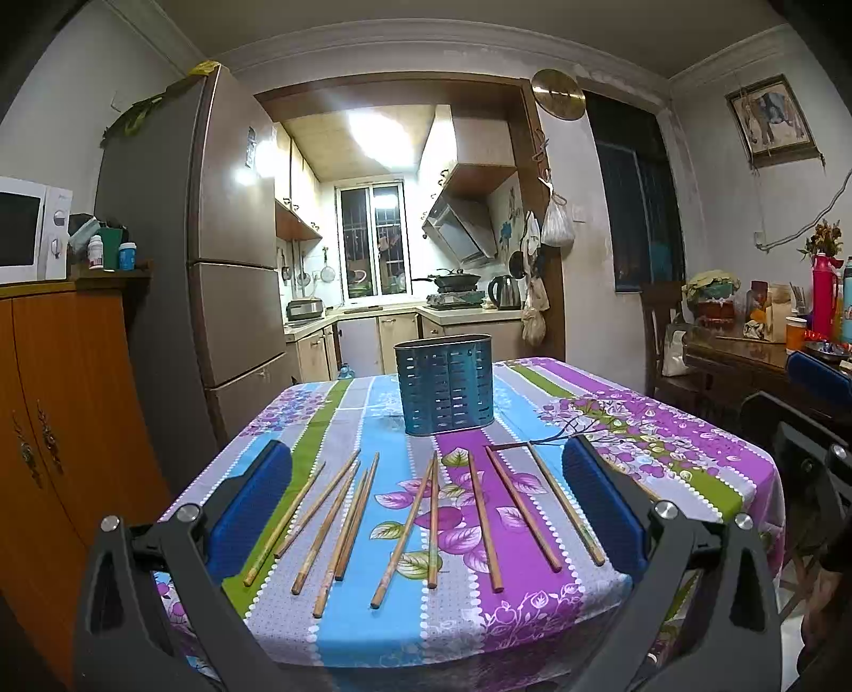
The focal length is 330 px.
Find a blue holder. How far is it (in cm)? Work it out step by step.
Location: (445, 376)
Opposite edges: (400, 390), (492, 379)
Size in the image = sqrt((492 - 400)**2 + (390 - 379)**2) = 93 px
Actual size ~ 14.4 cm
Distance from the camera = focal length * actual size / size in the image = 330 * 14.4 / 93 = 51.1 cm
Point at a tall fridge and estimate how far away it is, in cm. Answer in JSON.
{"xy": [190, 198], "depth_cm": 65.5}
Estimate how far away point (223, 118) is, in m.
0.678
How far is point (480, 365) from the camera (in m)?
0.494
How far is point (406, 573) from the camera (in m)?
0.225
